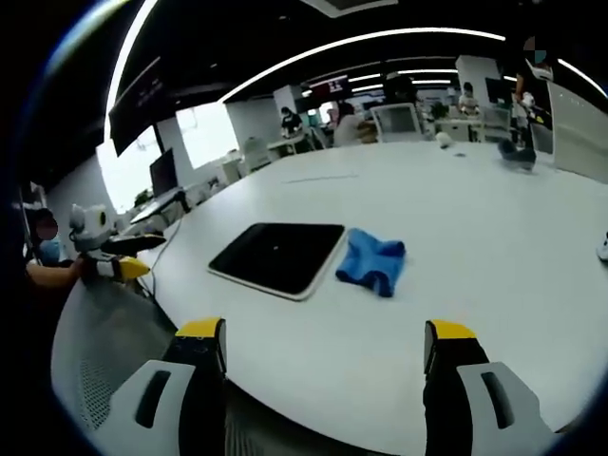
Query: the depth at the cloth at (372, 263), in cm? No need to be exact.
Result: 21
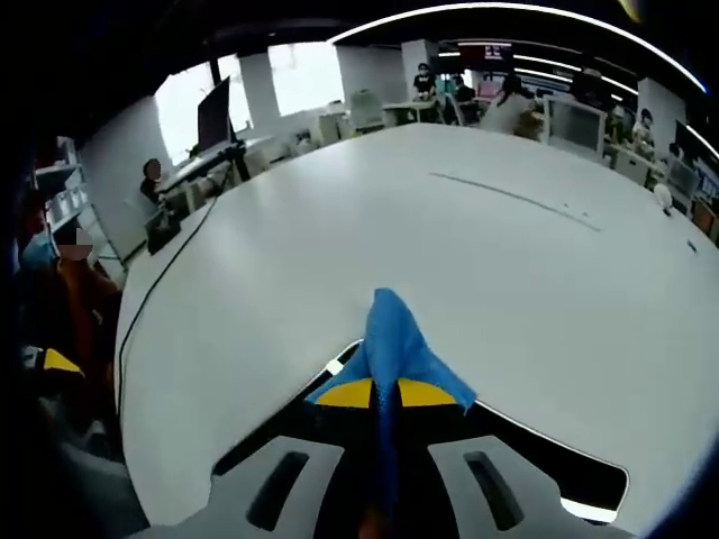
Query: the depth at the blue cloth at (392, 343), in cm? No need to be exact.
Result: 12
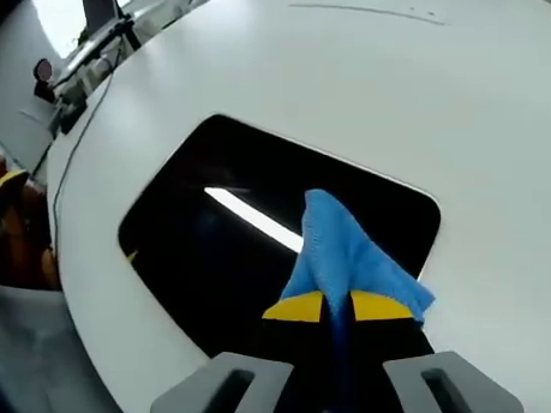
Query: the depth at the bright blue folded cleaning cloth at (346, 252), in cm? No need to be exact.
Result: 12
